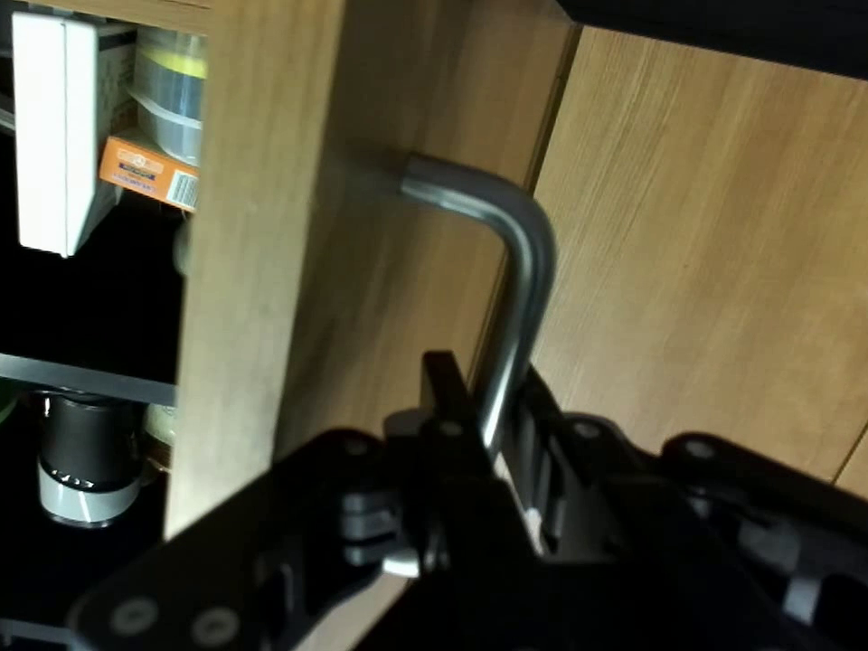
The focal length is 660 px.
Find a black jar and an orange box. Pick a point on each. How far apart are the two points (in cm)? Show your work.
Black jar: at (89, 442), depth ≈ 67.2 cm
Orange box: at (147, 170), depth ≈ 57.9 cm
Difference in the image plane ≈ 26.9 cm
Depth difference = 67.2 − 57.9 = 9.3 cm
Total distance = √(difference in the image plane² + depth difference²) = √(26.9² + 9.3²) = 28.5 cm
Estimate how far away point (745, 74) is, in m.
0.477
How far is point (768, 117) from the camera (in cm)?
48.9
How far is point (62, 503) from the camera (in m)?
0.690
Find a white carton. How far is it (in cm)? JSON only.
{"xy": [43, 135], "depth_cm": 54.8}
